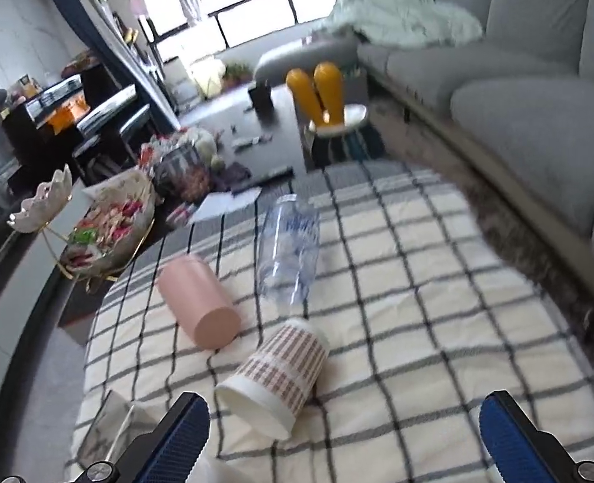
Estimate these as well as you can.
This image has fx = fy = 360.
**Looking at this photo, is the checked paper cup @ column 280, row 375 farther from the camera than the pink cup @ column 201, row 306?**
No.

**Determine whether the snack tray @ column 110, row 232 is positioned farther from the camera than the surface at column 194, row 112.**
No.

**Estimate the camera's range to the cluttered low table @ column 251, row 138. Report lengths in m. Roughly is fine. Digits only.**
1.16

